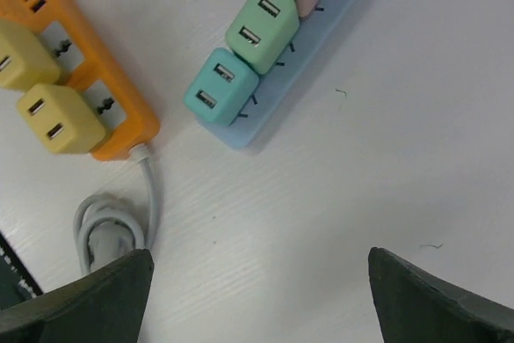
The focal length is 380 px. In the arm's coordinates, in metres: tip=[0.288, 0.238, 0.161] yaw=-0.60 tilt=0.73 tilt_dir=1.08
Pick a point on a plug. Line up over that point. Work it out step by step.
Plug: at (60, 118)
Spot straight below the gripper: (278, 202)
Gap right in the image ≈ -0.128 m
Gap up in the image ≈ 0.059 m
Image right, in the arm's axes = (cos(yaw), sin(yaw)) = (cos(-0.60), sin(-0.60)) = (0.825, -0.565)
Image up, in the arm's axes = (-sin(yaw), cos(yaw)) = (0.565, 0.825)
Move = gap right × image right + gap up × image up = -0.128 × (0.825, -0.565) + 0.059 × (0.565, 0.825) = (-0.072, 0.121) m
New position = tip + move = (0.288, 0.238) + (-0.072, 0.121) = (0.216, 0.359) m
Distance to move = √((-0.072)² + 0.121²) = 0.141 m
Lined up before moving (within 0.02 m)? 0.141 ≥ 0.02, so no
